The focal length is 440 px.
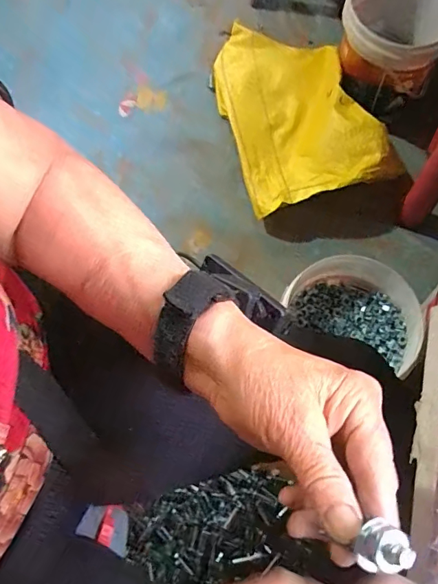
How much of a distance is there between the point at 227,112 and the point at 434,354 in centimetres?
81.8

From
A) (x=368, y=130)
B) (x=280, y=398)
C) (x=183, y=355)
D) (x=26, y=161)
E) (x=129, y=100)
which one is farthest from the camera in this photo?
(x=129, y=100)

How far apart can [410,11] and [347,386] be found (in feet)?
3.244

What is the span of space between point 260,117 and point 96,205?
2.582 ft

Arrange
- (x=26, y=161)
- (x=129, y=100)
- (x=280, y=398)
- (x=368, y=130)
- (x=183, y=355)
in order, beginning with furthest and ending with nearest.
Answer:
1. (x=129, y=100)
2. (x=368, y=130)
3. (x=26, y=161)
4. (x=183, y=355)
5. (x=280, y=398)

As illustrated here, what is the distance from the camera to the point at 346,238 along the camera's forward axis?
0.906m

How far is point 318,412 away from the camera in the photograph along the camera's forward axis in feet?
0.647

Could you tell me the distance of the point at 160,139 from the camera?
1.018 metres

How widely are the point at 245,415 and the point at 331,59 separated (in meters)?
0.949

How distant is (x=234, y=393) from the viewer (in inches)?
8.60

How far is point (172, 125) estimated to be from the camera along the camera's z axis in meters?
1.026

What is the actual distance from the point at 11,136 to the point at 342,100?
2.518ft

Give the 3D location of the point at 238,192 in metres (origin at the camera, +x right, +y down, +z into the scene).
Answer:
(0.044, -0.190, 0.926)

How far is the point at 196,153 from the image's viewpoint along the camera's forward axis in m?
0.966

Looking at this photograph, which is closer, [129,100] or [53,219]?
[53,219]

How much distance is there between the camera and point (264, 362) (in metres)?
0.212

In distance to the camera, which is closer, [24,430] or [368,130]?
[24,430]

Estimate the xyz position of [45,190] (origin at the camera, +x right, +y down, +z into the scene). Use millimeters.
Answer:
(-101, -57, 284)

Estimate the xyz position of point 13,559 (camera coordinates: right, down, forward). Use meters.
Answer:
(-0.171, 0.225, 0.354)

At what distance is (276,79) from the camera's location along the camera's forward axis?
3.286 ft

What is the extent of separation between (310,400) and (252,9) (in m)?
1.183

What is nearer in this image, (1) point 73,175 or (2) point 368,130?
(1) point 73,175

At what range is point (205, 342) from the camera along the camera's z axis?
233mm
